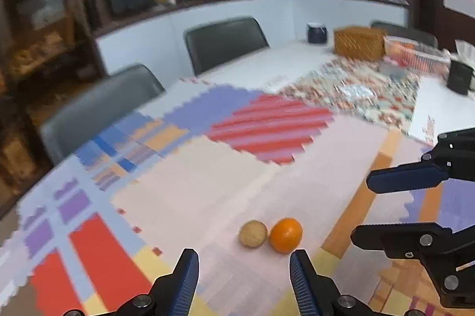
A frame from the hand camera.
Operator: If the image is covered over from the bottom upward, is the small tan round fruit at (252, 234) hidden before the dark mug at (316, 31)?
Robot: yes
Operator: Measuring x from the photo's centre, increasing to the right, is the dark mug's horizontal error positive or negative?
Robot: positive
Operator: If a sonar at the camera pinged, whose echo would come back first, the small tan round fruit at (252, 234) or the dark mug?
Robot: the small tan round fruit
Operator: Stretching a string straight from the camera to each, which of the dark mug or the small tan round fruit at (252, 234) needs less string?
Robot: the small tan round fruit
